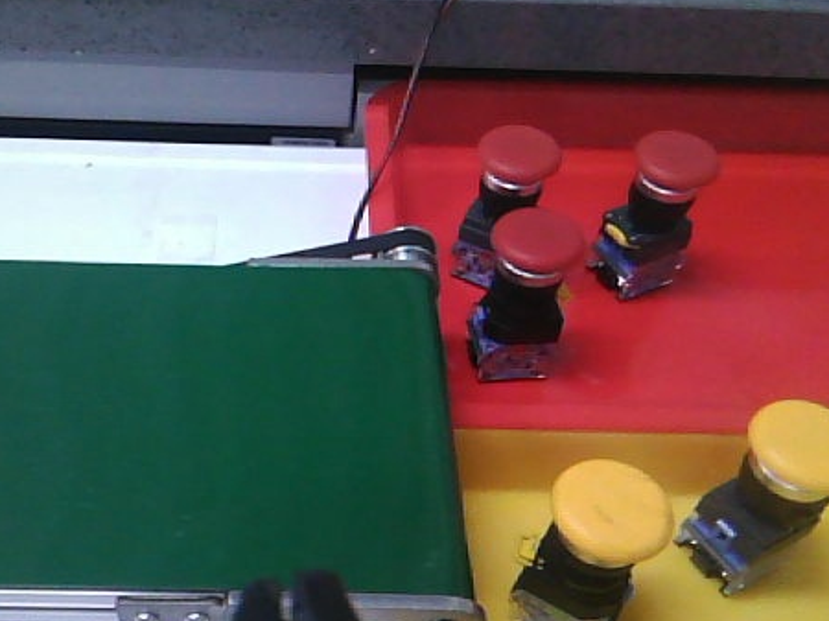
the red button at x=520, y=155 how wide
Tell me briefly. Around 3.6 cm, I'd say.
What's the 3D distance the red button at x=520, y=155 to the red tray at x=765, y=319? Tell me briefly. It comes to 15.5 cm.
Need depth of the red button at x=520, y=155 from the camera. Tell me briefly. The depth is 41.1 cm.
